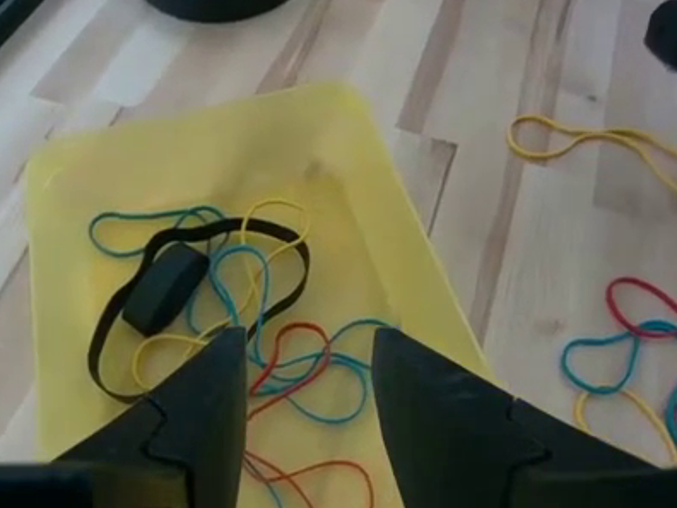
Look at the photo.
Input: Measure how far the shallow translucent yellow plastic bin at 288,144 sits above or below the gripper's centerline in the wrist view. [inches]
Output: up 0.1
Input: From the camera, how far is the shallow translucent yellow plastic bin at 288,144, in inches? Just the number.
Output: 13.6
